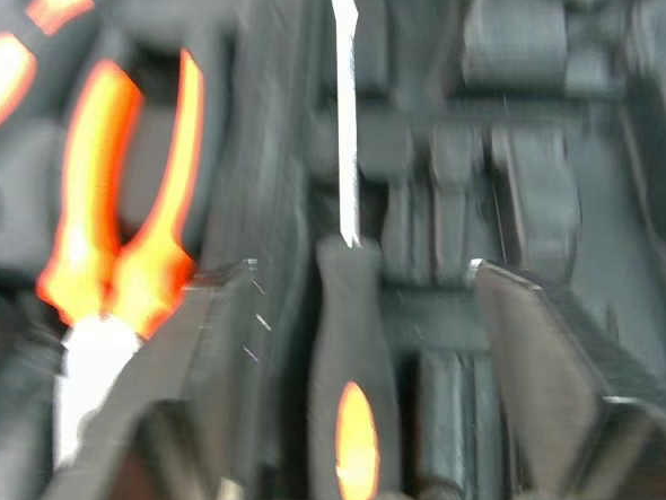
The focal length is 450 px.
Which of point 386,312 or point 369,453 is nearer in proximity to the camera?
point 369,453

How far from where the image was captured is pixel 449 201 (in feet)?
0.442

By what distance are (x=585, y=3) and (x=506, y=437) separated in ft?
0.501

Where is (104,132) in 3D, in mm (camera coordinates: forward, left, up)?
(142, 74, 38)

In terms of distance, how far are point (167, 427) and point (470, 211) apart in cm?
10.5

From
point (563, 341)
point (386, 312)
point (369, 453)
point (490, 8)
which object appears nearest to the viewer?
point (563, 341)

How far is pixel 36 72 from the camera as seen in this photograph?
148 millimetres

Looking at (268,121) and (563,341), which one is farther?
(268,121)

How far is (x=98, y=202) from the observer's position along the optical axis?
135 millimetres

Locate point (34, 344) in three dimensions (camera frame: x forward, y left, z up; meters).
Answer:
(0.127, 0.086, -0.027)

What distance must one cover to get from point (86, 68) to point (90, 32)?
16mm

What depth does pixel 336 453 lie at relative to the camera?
0.353 feet

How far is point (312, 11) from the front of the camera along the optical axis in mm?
158

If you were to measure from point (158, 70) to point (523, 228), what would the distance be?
13.5cm

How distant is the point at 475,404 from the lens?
4.85 inches

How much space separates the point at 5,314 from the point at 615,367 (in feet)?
0.485

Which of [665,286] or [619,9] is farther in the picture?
[619,9]

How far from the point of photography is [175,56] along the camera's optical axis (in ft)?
0.523

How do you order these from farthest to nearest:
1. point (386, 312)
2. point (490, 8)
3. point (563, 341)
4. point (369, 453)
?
point (490, 8)
point (386, 312)
point (369, 453)
point (563, 341)

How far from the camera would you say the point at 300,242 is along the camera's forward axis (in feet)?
0.429

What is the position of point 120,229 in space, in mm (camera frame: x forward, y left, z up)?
(138, 66, 6)

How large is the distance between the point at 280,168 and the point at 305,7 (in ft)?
0.213

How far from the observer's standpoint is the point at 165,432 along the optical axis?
6.2 cm
